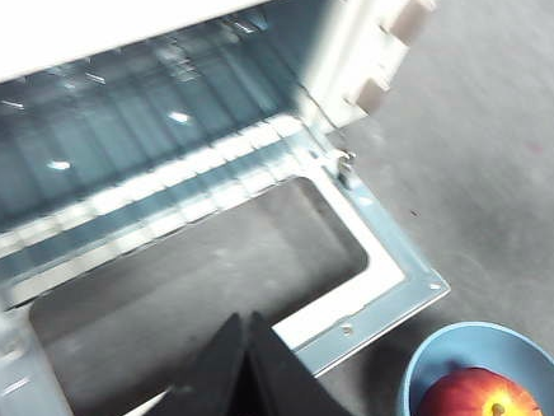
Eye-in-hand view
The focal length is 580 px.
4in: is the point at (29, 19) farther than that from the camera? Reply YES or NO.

YES

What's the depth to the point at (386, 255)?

Roughly 16.6in from the viewpoint.

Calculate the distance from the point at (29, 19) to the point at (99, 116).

Just about 8.2in.

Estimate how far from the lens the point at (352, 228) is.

It's about 16.9in away.

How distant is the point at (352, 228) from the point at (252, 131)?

Best guess: 4.1in.

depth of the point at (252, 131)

Approximately 17.1in.

